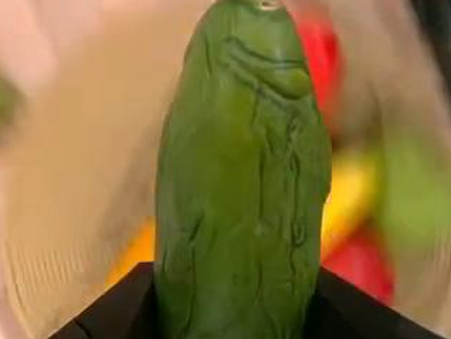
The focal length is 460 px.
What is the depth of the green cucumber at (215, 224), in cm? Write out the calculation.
Real size ≈ 3.0 cm
Opposite edges: (157, 220), (320, 232)
Size in pixels = √((320 − 157)² + (232 − 220)²) = 163 px
Depth = focal length × real size ÷ size in pixels = 460 × 3.0 ÷ 163 = 8.5 cm
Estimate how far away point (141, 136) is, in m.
0.373
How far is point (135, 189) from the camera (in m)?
0.373
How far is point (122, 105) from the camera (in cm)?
37.4
